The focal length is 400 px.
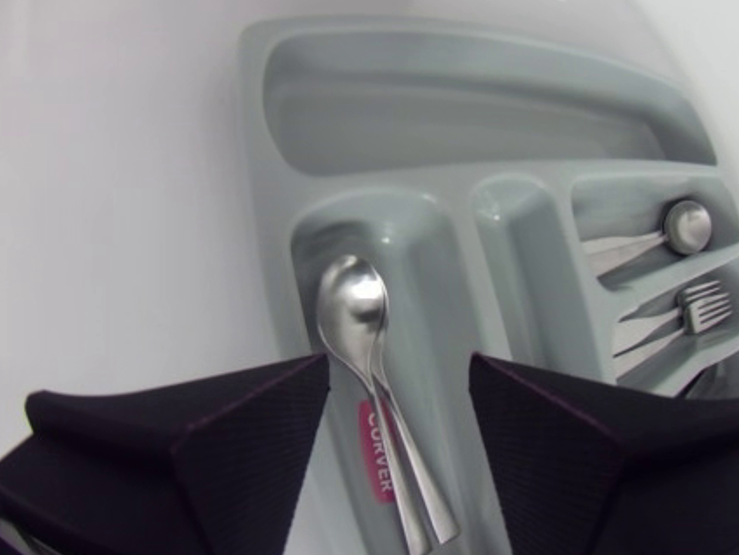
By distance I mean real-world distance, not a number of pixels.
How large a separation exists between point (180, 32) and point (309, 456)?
0.205 meters

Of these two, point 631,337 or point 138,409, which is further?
point 631,337

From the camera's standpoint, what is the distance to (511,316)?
16.9 centimetres

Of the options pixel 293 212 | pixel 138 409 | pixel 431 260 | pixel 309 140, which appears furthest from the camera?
pixel 309 140

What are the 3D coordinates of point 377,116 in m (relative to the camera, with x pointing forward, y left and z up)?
(0.184, -0.003, 0.079)

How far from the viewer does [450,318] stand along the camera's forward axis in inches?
5.59

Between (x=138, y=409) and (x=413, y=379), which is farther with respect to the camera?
(x=413, y=379)

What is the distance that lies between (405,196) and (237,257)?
0.069 meters

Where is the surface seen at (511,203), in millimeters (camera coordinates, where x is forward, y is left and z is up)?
(158, -60, 31)

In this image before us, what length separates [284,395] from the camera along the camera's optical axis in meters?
0.090

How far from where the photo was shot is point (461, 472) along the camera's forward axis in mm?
146

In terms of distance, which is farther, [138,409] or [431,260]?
[431,260]

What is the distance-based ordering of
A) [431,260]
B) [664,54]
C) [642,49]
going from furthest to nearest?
[664,54] > [642,49] > [431,260]

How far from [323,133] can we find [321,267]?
69 millimetres

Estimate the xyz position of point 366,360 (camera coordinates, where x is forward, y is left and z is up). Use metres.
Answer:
(0.149, 0.001, -0.032)

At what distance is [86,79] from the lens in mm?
140

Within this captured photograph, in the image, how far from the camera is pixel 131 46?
5.96 inches

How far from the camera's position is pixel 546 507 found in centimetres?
6.4

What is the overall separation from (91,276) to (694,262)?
341 millimetres

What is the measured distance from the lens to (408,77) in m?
0.184

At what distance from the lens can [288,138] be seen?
0.546 ft

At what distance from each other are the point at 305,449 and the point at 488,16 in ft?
0.992

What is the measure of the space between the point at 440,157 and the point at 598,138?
5.95 inches
